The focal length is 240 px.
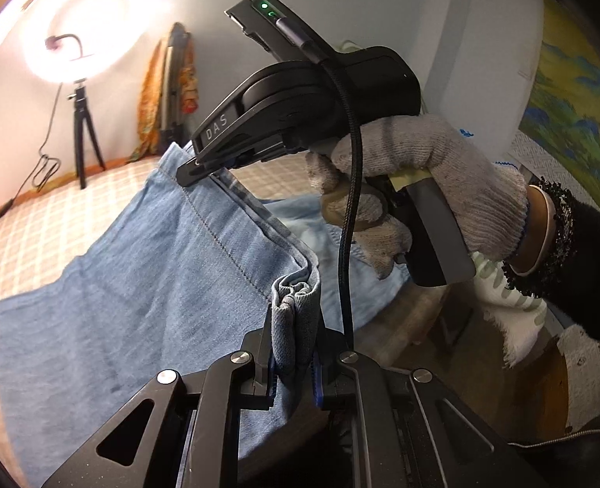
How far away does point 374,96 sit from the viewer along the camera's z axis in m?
0.10

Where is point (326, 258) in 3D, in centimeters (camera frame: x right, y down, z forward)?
(3.5, 1.9, 31.3)

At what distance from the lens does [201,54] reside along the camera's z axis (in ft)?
1.37

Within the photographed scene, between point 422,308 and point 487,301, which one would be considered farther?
point 487,301

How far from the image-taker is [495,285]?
1.479 feet

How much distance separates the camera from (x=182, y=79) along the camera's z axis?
39.7 centimetres

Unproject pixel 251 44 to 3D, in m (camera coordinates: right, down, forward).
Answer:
(-0.125, -0.525, 0.471)

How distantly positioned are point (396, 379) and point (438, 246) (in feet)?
0.27

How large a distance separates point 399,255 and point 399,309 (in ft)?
0.55

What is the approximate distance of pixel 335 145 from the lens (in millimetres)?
112

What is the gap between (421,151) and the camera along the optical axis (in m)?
0.10

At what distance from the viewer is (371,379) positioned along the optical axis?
64 mm

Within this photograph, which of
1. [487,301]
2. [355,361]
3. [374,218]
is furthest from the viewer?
[487,301]

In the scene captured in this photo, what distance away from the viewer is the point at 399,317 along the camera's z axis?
0.886 ft

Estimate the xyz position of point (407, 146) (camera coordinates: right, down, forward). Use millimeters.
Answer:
(49, -45, 97)

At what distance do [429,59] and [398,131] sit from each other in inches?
48.50

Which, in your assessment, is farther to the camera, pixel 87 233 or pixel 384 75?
pixel 87 233

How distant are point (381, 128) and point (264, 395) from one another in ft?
0.38

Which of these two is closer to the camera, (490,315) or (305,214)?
(305,214)

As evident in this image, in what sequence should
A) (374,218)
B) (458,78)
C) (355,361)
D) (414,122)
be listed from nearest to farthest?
(355,361), (414,122), (374,218), (458,78)

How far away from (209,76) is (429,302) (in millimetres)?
669

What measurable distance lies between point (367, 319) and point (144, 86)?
0.60 meters

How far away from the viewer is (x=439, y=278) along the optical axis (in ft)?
0.41
